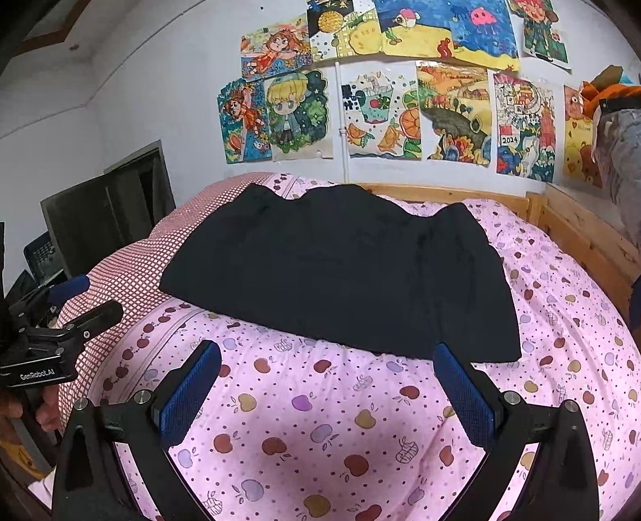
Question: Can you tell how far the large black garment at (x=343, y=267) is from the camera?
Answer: about 0.305 m

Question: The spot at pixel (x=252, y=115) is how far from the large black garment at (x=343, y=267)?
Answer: about 0.908 m

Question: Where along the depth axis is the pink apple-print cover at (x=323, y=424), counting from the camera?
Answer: about 0.190 m

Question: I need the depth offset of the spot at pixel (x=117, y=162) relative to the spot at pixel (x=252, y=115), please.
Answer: about 0.435 m

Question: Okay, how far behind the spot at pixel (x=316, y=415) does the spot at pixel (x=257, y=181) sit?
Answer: about 0.446 m

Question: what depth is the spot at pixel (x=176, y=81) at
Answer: about 0.909 m

